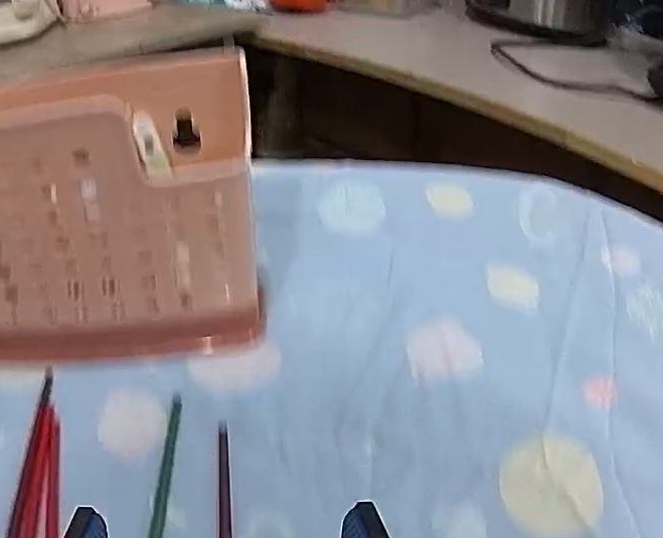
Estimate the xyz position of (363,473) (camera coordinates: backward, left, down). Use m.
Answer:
(-0.266, -0.016, 0.089)

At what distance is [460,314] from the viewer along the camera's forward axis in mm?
355

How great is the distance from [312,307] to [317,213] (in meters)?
0.089

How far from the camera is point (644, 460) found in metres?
0.268

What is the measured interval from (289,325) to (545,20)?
73.2 cm

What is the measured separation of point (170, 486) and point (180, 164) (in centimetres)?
17.2

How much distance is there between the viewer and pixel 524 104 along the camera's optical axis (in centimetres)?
61.9

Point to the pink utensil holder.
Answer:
(86, 218)

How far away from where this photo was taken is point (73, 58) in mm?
667

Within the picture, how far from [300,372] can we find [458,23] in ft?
2.536

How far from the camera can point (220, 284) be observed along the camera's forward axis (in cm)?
31.8

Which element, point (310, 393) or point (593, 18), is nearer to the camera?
point (310, 393)

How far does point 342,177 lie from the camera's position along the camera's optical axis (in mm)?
457

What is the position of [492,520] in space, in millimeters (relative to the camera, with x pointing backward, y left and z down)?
(-244, -71, 103)

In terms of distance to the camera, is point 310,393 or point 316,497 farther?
point 310,393

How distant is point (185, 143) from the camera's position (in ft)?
1.076

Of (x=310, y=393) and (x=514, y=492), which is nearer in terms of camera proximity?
(x=514, y=492)

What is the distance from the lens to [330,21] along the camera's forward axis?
2.916 ft
